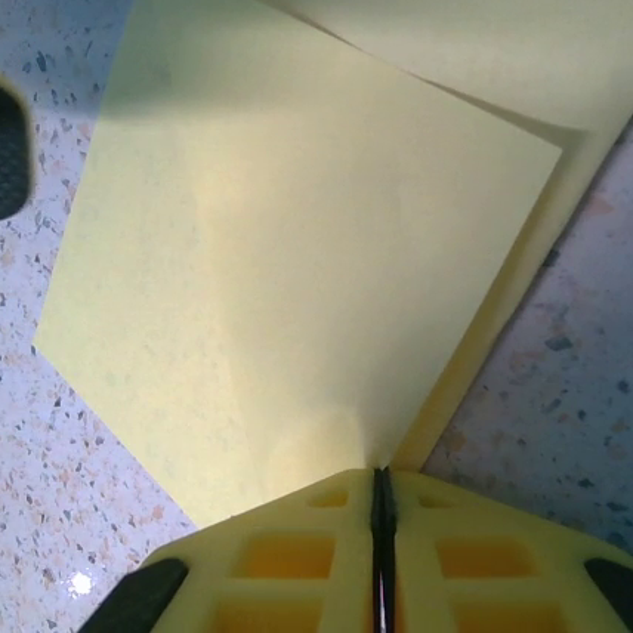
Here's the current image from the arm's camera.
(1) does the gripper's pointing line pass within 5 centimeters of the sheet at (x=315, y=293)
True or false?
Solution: True
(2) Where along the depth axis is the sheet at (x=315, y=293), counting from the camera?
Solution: 9.8 centimeters
